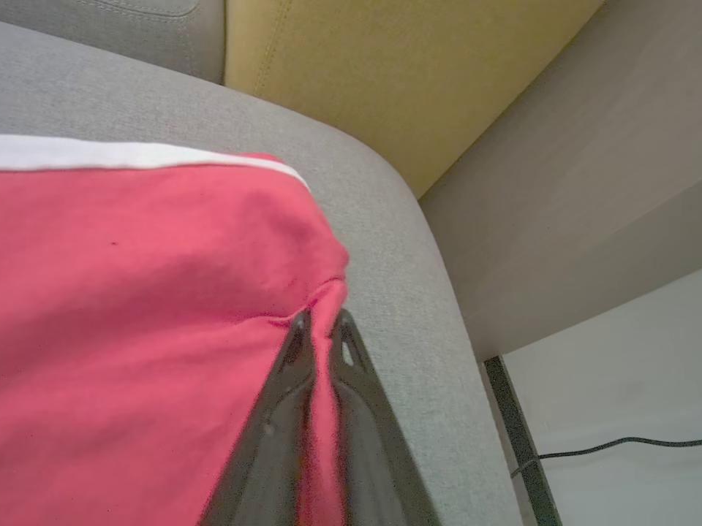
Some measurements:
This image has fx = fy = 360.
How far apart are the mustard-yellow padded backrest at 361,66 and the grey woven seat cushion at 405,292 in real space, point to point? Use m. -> ~0.242m.
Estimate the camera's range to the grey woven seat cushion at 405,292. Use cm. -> ~24.5cm.
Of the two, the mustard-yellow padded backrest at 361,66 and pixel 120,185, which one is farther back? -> The mustard-yellow padded backrest at 361,66.
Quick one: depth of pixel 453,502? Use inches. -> ~6.8in.
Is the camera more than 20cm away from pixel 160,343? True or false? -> False.
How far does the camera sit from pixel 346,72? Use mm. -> ~366mm.
